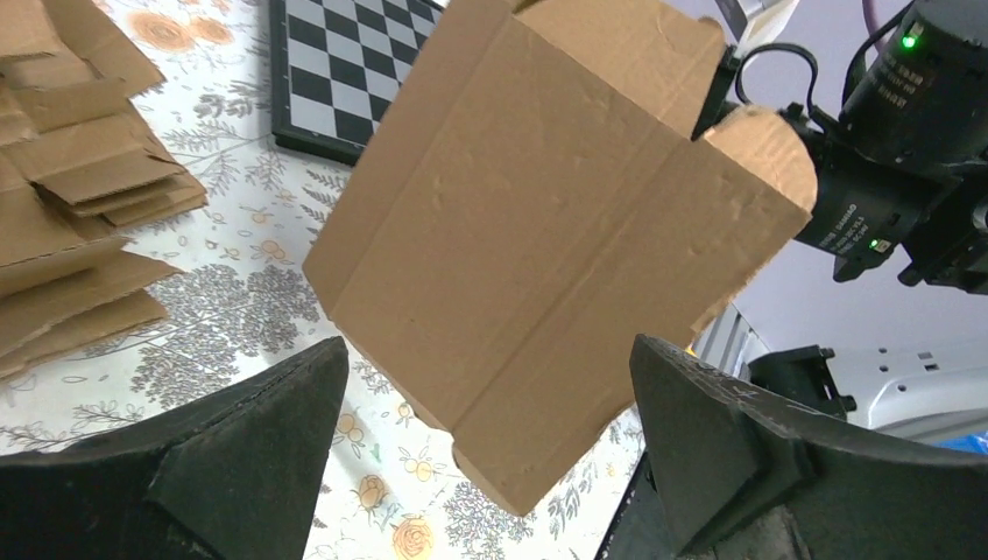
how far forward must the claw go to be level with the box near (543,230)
2.8 inches

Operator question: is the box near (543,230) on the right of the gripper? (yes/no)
Yes

